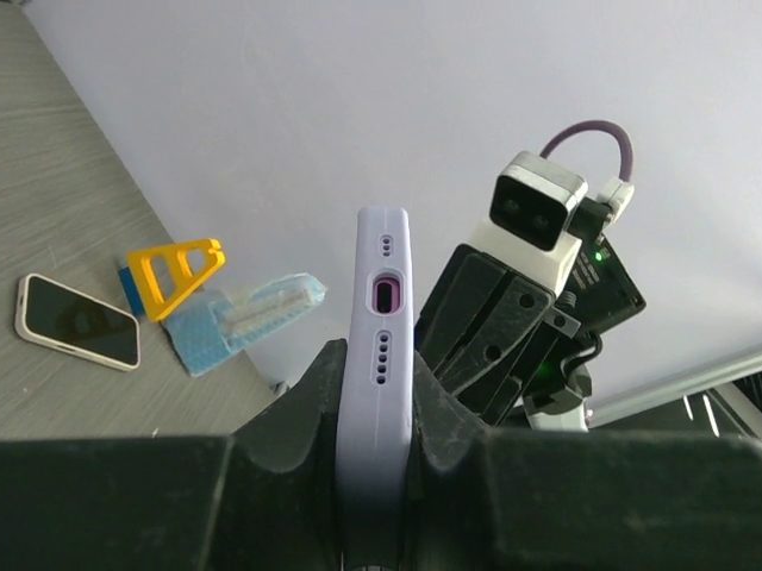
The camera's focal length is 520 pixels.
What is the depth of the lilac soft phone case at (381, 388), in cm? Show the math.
Real span ≈ 1.3 cm
Edge pixels: (341, 385), (411, 391)
Apparent span = √((411 − 341)² + (391 − 385)²) = 70 px
Distance = focal length × real span / apparent span = 520 × 1.3 / 70 = 9.7 cm
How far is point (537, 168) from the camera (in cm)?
27.1
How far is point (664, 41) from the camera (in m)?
0.71
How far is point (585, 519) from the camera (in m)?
0.03
